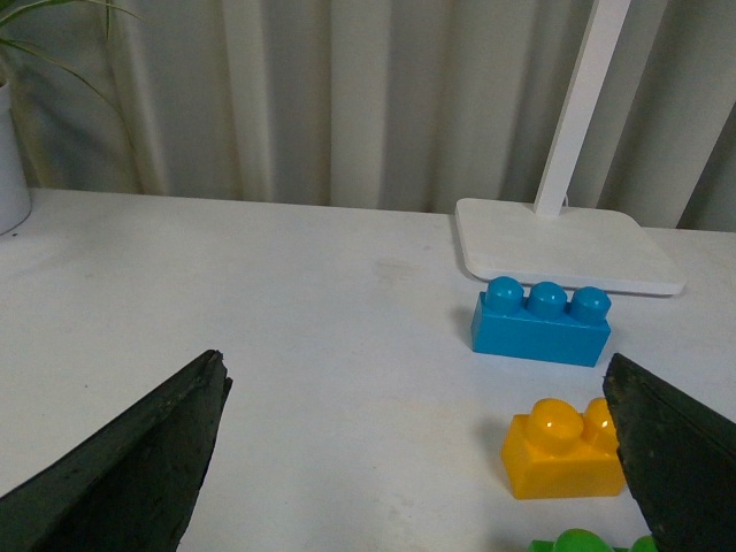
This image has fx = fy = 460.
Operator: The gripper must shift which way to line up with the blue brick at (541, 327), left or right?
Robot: Right.
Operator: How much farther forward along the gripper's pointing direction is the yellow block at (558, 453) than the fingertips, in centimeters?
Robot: Roughly 8.5 cm.
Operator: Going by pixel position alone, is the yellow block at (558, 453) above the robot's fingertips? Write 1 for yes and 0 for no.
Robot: 0.
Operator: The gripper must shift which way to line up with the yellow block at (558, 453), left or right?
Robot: Right.
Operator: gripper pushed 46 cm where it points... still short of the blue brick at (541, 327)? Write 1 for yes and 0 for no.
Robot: 0
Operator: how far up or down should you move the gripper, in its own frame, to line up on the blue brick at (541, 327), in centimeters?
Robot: Down 13.3 cm.
